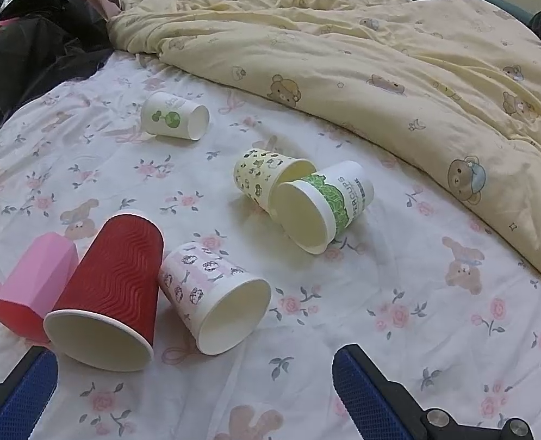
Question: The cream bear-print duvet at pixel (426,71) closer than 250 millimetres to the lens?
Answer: No

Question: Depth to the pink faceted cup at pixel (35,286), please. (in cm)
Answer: Approximately 22.3 centimetres

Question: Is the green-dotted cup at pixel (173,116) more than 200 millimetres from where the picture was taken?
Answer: Yes

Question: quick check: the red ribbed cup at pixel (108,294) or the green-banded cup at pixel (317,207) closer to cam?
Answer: The red ribbed cup

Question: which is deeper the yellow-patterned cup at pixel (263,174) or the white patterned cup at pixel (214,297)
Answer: The yellow-patterned cup

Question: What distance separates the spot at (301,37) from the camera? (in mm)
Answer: Approximately 523 millimetres

